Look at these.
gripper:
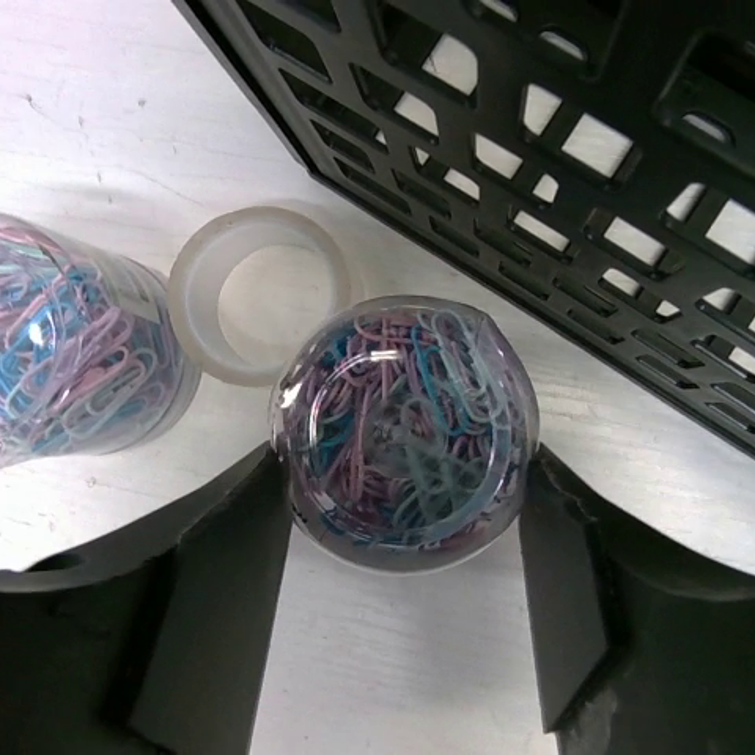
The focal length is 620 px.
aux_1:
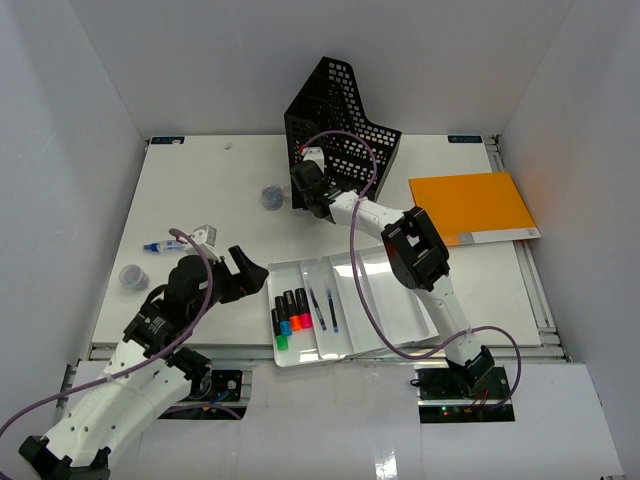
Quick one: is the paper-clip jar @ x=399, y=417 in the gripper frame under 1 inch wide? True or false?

False

